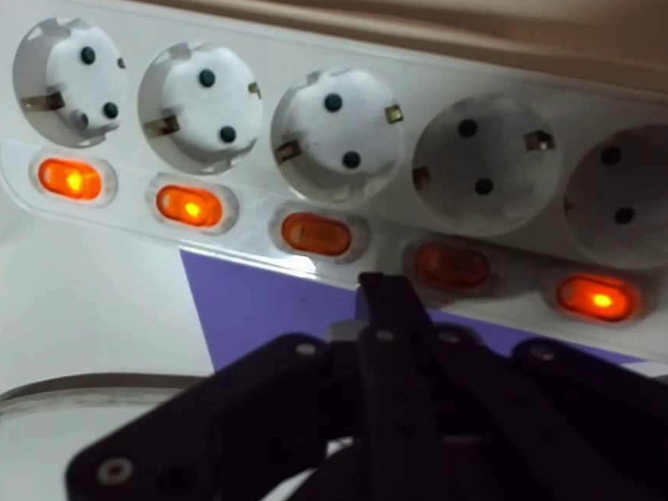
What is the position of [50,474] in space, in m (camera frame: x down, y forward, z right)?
(0.111, 0.270, -0.140)

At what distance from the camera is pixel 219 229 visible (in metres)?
0.181

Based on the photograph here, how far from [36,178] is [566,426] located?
171 mm

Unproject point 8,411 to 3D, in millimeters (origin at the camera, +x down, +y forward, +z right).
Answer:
(76, 255, -153)

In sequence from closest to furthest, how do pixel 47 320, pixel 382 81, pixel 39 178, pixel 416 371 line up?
pixel 416 371 < pixel 382 81 < pixel 39 178 < pixel 47 320

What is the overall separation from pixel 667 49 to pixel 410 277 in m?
0.105

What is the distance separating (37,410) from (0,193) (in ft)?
0.331

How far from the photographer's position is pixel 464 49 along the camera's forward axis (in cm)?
16.1

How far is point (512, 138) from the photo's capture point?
0.175m

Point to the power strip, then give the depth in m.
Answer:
(389, 213), 0.171 m

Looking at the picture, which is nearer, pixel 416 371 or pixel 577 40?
pixel 416 371

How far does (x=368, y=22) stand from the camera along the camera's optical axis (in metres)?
0.166

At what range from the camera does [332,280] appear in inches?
7.23

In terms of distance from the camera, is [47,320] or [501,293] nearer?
[501,293]

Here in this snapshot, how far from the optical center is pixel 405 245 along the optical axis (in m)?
0.175

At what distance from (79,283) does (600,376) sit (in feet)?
0.665

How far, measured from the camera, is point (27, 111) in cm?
17.6

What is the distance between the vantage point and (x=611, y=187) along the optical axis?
0.583 feet
